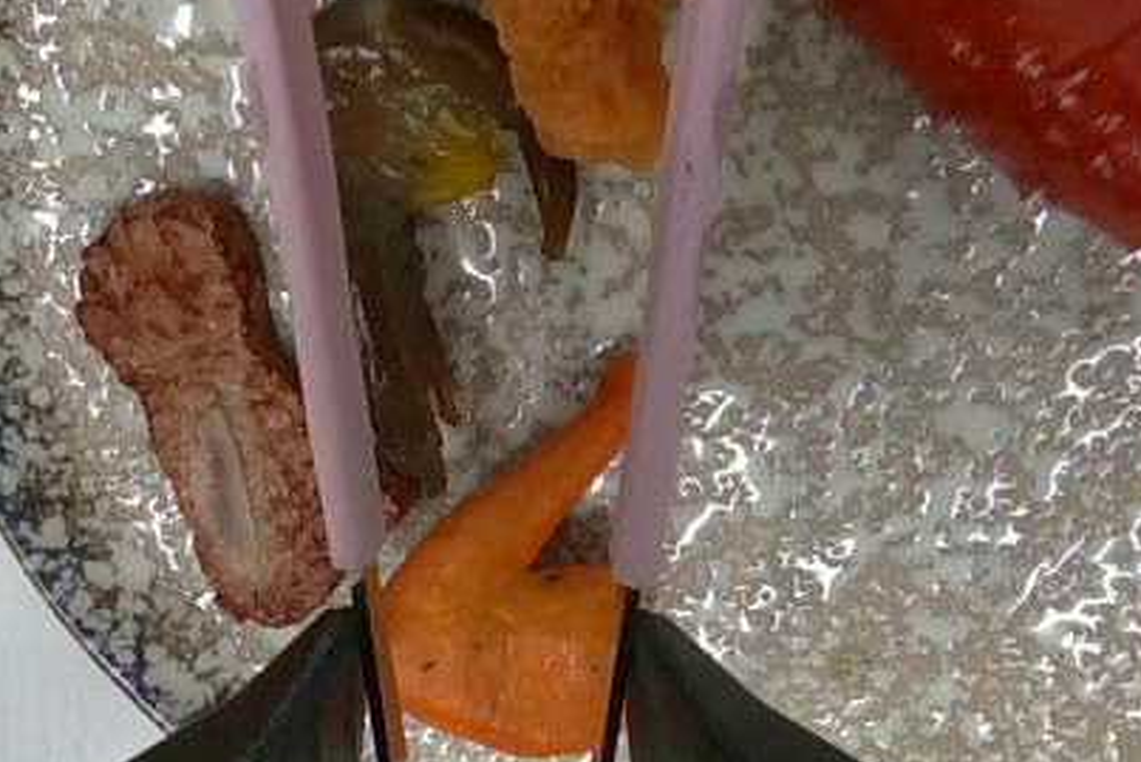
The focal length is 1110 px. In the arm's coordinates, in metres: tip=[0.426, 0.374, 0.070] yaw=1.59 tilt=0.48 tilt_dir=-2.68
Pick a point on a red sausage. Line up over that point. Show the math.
Red sausage: at (1133, 97)
Where the gripper would land: (540, 519)
Offset right in the picture ≈ 0.070 m
Offset up in the picture ≈ 0.067 m
Picture right, in the arm's axes = (cos(yaw), sin(yaw)) = (cos(1.59), sin(1.59)) = (-0.019, 1.000)
Picture up, in the arm's axes = (-sin(yaw), cos(yaw)) = (-1.000, -0.019)
Move = offset right × picture right + offset up × picture up = 0.070 × (-0.019, 1.000) + 0.067 × (-1.000, -0.019) = (-0.068, 0.069) m
Goal = tip + move = (0.426, 0.374) + (-0.068, 0.069) = (0.358, 0.443) m
Distance to move = √((-0.068)² + 0.069²) = 0.097 m
Already lined up (within 0.02 m)? 0.097 ≥ 0.02, so no
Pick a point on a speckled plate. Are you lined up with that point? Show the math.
Speckled plate: at (1040, 516)
Where the gripper would land: (540, 519)
Offset right in the picture ≈ 0.079 m
Offset up in the picture ≈ -0.001 m
Picture right, in the arm's axes = (cos(yaw), sin(yaw)) = (cos(1.59), sin(1.59)) = (-0.019, 1.000)
Picture up, in the arm's axes = (-sin(yaw), cos(yaw)) = (-1.000, -0.019)
Move = offset right × picture right + offset up × picture up = 0.079 × (-0.019, 1.000) + (-0.001) × (-1.000, -0.019) = (-0.001, 0.079) m
Goal = tip + move = (0.426, 0.374) + (-0.001, 0.079) = (0.425, 0.453) m
Distance to move = √((-0.001)² + 0.079²) = 0.079 m
Lined up (within 0.02 m)? 0.079 ≥ 0.02, so no
